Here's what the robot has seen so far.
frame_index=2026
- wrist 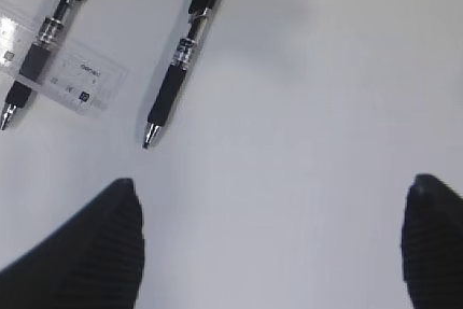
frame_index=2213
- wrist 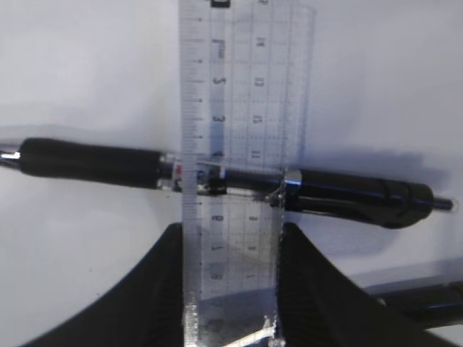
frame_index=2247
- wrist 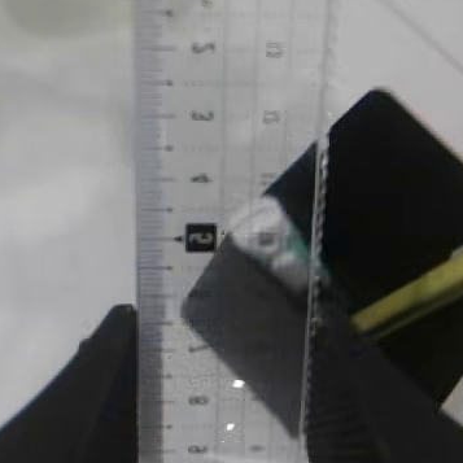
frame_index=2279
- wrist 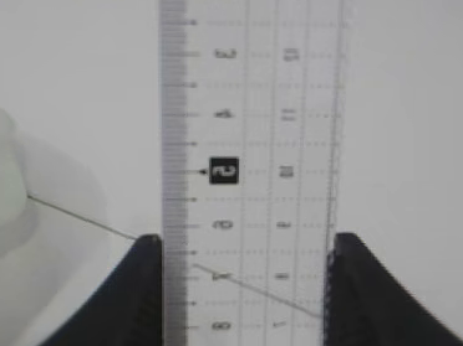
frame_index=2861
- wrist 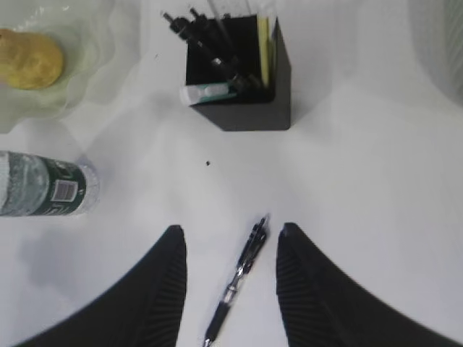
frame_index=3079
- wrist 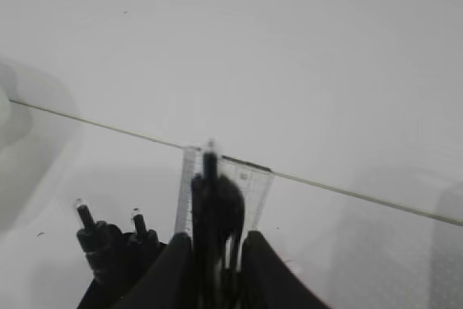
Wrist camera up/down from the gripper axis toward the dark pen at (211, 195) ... Up.
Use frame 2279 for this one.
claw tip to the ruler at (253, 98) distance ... 3 centimetres.
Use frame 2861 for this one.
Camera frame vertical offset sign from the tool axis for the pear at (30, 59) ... Up.
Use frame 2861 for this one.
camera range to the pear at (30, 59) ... 40 centimetres.
